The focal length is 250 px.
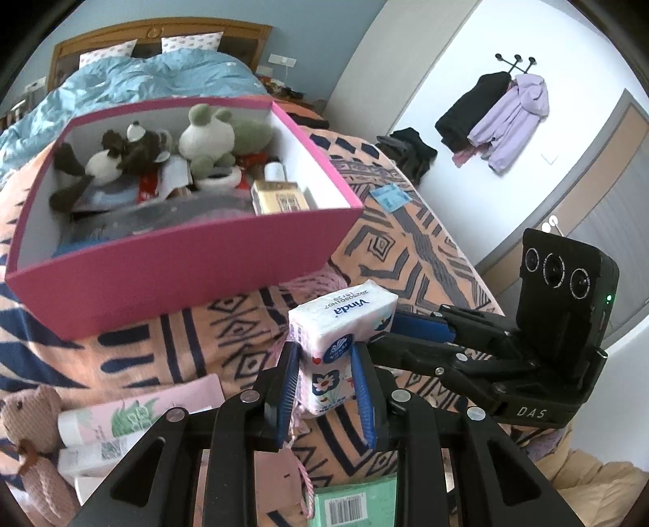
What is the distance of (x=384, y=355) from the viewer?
0.400 feet

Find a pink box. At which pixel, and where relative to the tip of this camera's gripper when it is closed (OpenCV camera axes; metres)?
(195, 264), offset (-0.092, -0.050, 0.028)

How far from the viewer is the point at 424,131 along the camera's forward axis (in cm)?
140.0

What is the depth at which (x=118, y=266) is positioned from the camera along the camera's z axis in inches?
4.48

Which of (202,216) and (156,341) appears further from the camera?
(202,216)

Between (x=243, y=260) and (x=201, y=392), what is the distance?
108 mm

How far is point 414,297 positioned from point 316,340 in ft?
0.892

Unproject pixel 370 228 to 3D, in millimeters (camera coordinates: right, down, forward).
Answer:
(69, -92, 383)

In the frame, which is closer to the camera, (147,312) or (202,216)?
(147,312)

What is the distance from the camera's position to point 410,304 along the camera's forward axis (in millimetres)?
332

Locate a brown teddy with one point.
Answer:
(33, 430)

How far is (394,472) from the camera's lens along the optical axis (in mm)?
186

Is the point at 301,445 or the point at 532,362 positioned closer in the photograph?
the point at 532,362

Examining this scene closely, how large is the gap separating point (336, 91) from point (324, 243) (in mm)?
2445

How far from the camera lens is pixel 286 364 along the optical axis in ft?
0.321

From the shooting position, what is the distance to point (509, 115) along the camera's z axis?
0.827m

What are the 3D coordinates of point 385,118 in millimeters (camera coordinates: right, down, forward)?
(461, -1300, 1588)

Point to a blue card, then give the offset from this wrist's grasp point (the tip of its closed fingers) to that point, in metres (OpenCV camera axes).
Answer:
(392, 197), offset (0.134, -0.216, 0.346)

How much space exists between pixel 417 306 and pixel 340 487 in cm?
25.6

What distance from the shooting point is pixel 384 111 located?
157.6 cm

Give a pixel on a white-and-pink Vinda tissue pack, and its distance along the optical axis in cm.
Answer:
[341,345], 11.3 cm

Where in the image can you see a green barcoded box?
(357, 503)
